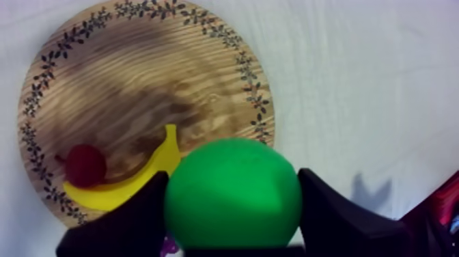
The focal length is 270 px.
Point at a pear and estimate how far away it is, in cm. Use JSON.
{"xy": [232, 195], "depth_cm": 10.8}
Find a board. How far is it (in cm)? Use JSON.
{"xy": [136, 89], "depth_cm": 29.8}
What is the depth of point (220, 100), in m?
0.331
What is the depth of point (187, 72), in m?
0.313
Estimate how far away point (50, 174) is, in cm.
27.0
